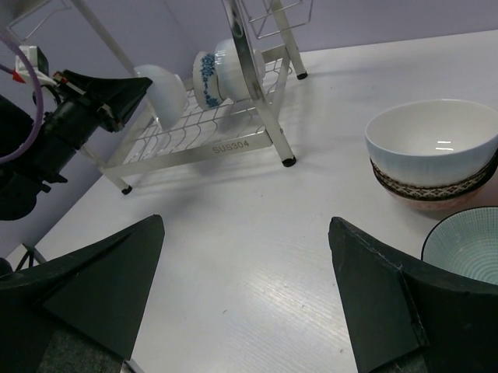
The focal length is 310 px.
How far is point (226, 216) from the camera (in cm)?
48.3
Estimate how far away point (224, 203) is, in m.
0.505
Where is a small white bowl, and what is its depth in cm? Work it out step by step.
Location: (166, 93)
Endpoints: (149, 99), (182, 84)
Size in pixels = √((182 - 149)² + (99 - 84)²) = 36 px
True size ≈ 6.3 cm
Distance = focal length × true size / size in pixels = 310 × 6.3 / 36 = 54.2 cm
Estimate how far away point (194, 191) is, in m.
0.562
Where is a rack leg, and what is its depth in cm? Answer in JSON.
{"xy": [278, 15], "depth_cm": 57.0}
